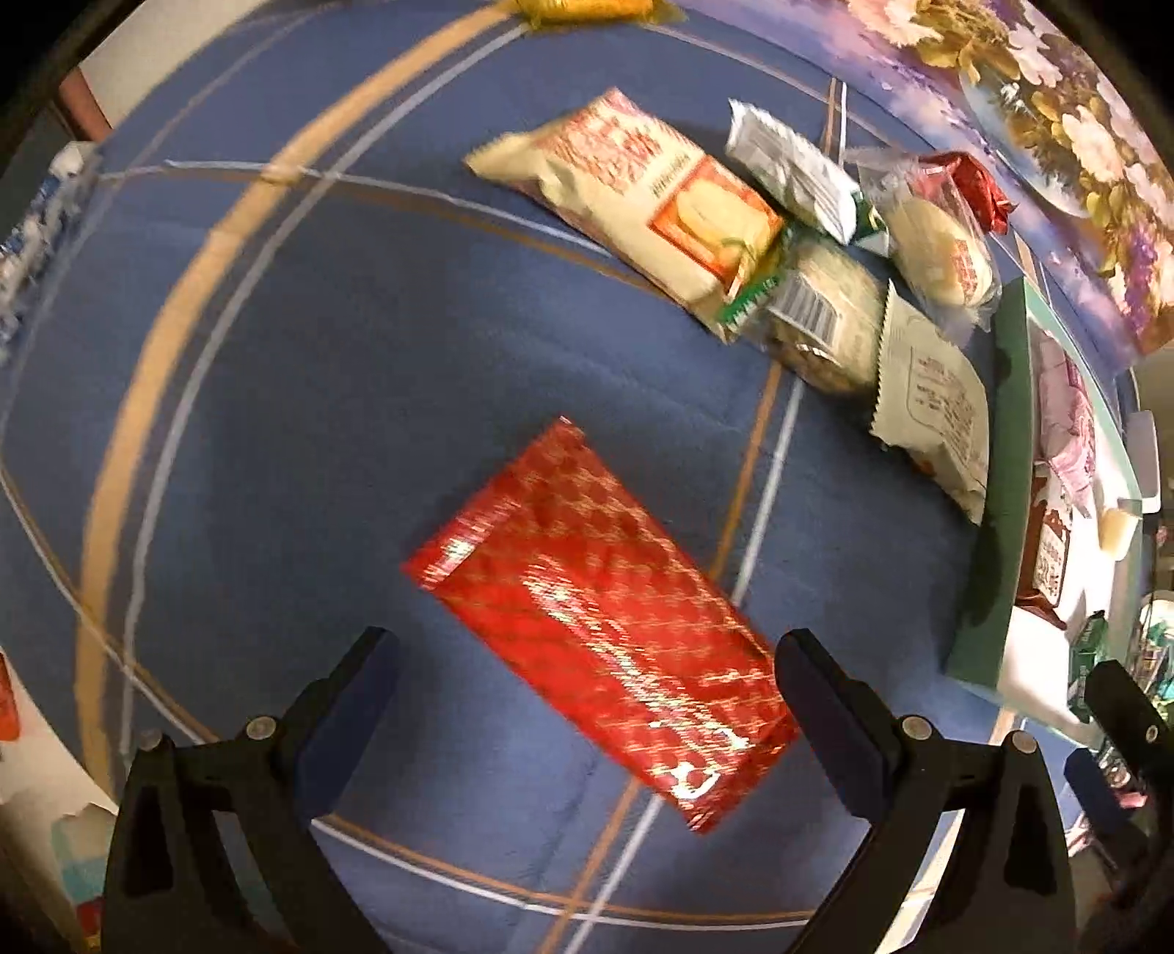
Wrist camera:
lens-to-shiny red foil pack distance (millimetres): 119
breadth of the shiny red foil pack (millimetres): 57
